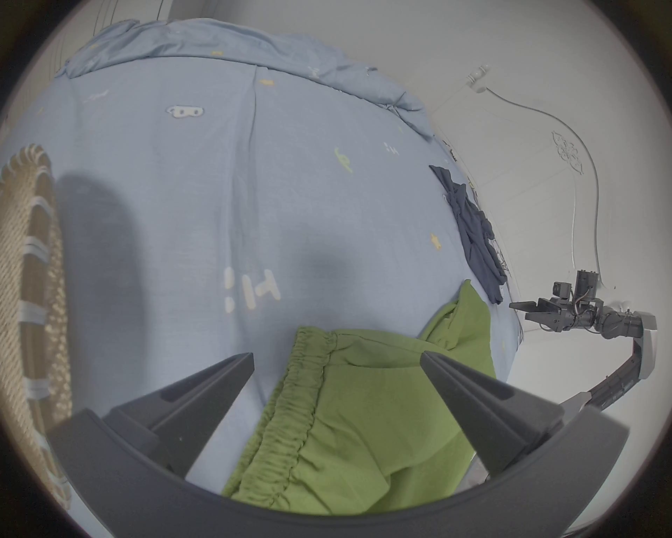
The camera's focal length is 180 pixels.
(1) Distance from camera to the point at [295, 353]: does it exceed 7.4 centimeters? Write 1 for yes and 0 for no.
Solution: 1
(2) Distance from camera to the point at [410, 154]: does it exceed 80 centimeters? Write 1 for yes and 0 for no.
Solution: 0
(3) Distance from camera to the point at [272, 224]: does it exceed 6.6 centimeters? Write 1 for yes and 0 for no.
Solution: 1
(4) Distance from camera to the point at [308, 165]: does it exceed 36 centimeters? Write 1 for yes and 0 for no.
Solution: 0
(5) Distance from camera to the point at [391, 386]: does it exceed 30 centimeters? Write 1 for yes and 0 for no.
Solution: 0
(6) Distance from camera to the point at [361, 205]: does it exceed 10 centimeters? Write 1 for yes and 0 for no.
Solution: 1
